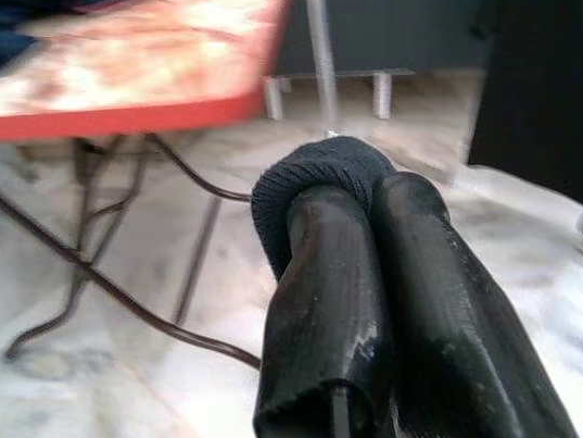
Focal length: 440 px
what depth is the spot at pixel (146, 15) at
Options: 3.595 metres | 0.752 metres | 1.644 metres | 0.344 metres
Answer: 0.344 metres
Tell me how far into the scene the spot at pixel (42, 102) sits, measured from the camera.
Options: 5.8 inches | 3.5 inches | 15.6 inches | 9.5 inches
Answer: 9.5 inches
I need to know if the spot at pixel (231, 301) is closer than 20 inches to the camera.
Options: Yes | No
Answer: No
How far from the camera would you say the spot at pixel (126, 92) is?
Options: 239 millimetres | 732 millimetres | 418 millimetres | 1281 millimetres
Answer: 239 millimetres
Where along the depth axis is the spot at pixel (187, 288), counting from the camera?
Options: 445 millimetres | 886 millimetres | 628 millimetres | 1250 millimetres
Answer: 886 millimetres
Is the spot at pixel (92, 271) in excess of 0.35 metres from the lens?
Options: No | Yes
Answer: Yes
